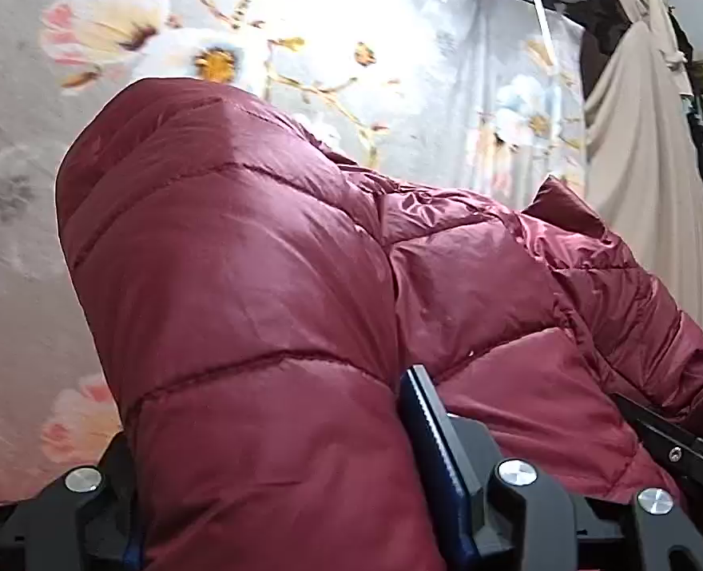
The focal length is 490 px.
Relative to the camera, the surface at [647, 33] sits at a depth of 107.4 cm.
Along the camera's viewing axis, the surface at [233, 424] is 6.9 cm out.
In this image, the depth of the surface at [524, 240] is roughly 18.4 cm.
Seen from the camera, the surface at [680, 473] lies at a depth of 13.1 cm.
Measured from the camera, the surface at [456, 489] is 7.2 cm away.
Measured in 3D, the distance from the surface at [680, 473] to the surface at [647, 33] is 142.1 cm.
